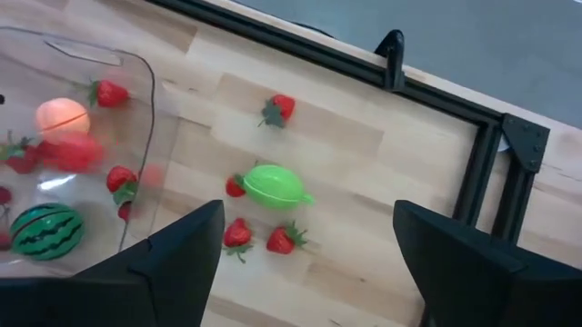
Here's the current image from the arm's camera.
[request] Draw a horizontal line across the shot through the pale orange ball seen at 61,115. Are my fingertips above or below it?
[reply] Below
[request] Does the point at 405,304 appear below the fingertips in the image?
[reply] Yes
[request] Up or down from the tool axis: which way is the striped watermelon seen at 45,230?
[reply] Down
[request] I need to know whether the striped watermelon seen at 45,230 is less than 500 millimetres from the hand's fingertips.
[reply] Yes
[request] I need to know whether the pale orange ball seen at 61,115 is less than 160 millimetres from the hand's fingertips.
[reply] No
